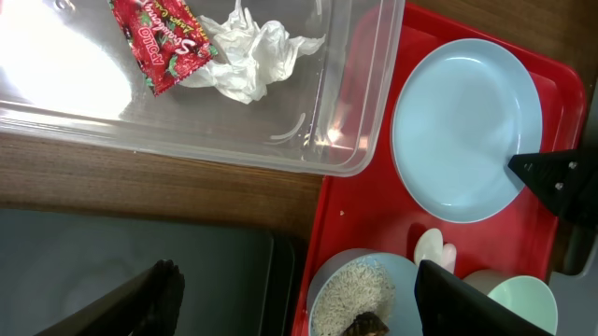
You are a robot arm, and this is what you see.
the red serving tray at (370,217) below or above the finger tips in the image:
above
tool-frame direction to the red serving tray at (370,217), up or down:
down
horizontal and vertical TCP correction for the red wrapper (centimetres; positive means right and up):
-9.5, 6.1
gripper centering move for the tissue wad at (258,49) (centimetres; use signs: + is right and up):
-2.8, 5.4
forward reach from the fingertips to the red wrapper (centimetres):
16.3
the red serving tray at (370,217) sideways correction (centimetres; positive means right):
7.1
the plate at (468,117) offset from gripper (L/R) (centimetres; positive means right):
18.1
